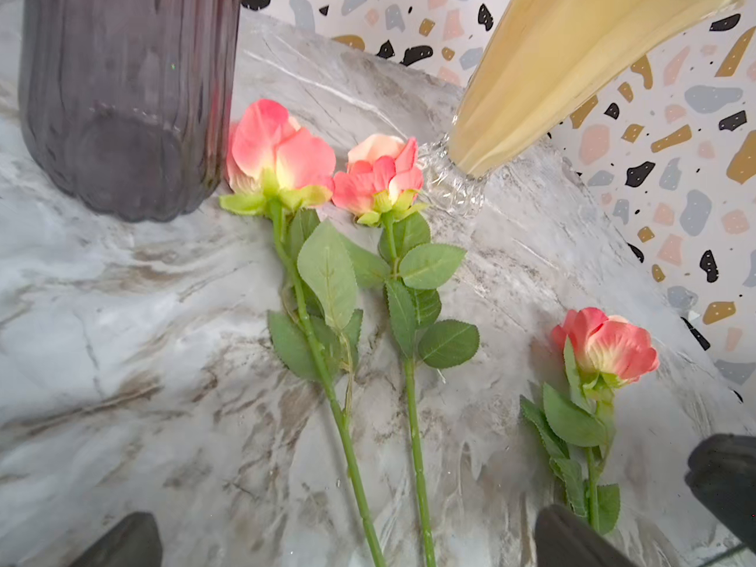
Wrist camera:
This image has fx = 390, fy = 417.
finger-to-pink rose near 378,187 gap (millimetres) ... 243
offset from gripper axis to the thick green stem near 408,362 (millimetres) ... right: 41, down: 60
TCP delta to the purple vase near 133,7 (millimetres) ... left: 82, up: 115, forward: 122
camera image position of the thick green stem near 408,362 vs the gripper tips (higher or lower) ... higher
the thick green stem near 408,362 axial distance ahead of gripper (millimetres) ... 151
